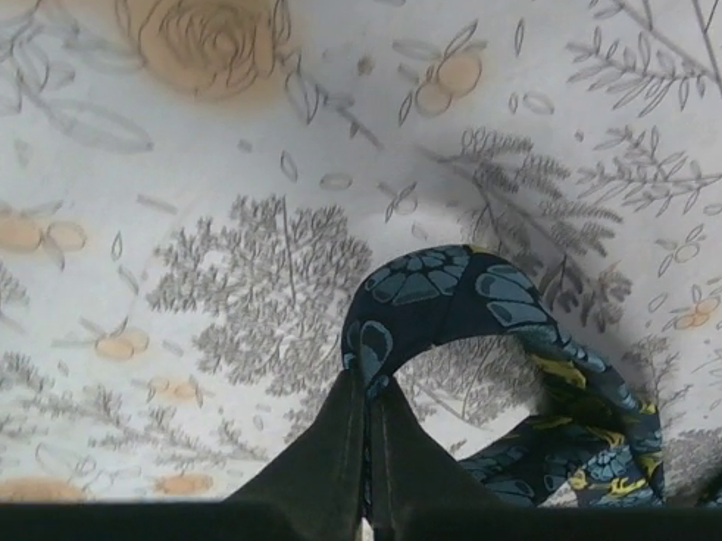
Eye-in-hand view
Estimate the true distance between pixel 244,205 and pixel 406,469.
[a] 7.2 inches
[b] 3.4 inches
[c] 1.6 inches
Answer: b
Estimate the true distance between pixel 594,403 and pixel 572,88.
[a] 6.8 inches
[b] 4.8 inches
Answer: b
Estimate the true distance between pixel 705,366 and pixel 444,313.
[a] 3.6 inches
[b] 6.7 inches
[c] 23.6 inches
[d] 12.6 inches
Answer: b
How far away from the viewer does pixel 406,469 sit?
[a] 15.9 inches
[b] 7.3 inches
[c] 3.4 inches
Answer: c
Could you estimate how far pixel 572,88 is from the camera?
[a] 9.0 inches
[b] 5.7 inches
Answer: b
